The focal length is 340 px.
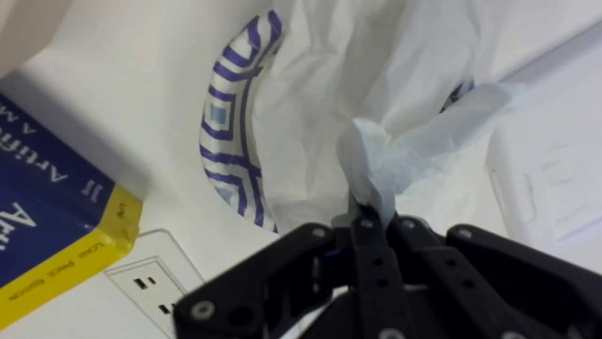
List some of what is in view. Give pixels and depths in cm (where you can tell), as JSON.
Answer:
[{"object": "white crumpled napkin", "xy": [314, 118]}, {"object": "socket strip", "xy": [147, 285], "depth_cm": 26.8}]

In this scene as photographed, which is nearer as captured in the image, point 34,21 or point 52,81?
point 34,21

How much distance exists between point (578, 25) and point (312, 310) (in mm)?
228

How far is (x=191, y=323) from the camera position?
0.264 feet

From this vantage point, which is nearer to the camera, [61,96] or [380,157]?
[380,157]

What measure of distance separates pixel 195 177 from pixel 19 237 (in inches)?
3.64

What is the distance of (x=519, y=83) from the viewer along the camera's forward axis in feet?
0.730

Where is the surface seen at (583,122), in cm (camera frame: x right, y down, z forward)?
(20.1, -3.5, 24.8)

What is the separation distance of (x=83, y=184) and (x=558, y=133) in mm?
313

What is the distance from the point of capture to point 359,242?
0.114 meters

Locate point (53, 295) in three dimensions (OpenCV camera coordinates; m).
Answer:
(-0.145, 0.072, 0.199)

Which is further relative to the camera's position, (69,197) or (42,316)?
(42,316)

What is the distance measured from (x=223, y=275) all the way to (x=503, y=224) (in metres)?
0.293

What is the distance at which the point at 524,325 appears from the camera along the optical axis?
7.4cm

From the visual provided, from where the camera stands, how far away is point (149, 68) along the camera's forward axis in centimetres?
17.9

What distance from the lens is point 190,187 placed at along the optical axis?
225 mm

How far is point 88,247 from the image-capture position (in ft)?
0.605

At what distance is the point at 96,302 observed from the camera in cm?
27.0
